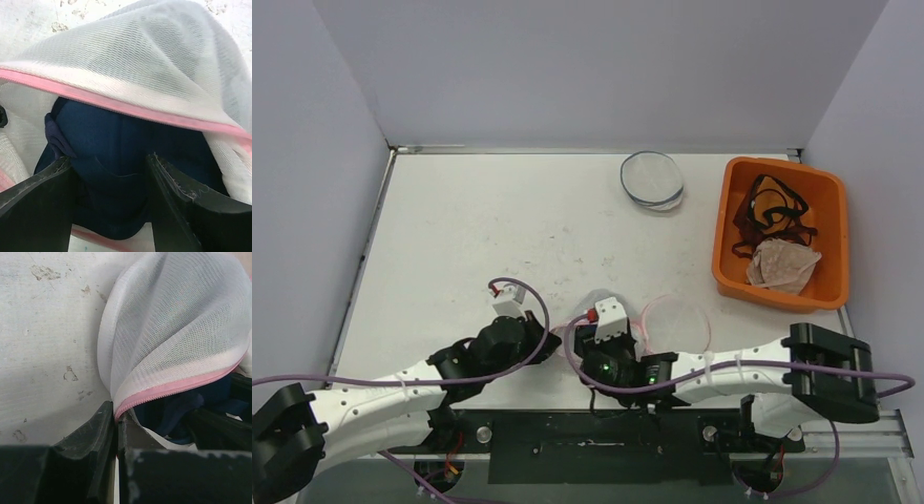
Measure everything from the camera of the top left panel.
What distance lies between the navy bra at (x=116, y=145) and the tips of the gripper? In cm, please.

1.6

